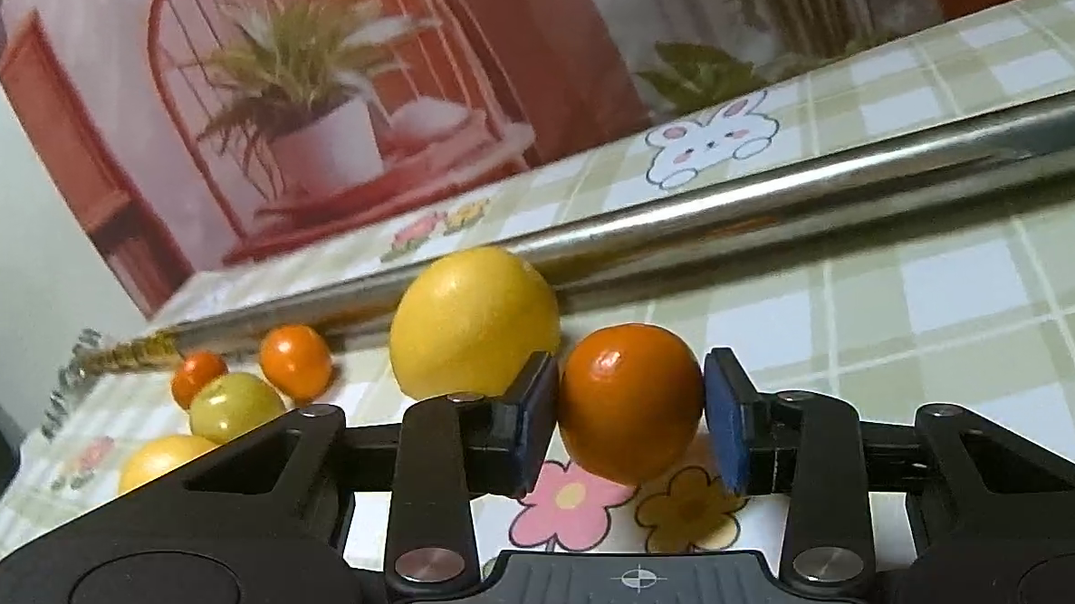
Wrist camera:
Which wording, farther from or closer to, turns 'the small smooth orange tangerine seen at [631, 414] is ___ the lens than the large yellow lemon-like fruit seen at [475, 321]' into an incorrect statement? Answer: Farther from
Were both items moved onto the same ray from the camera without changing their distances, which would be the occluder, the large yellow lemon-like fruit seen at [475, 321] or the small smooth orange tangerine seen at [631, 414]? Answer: The small smooth orange tangerine
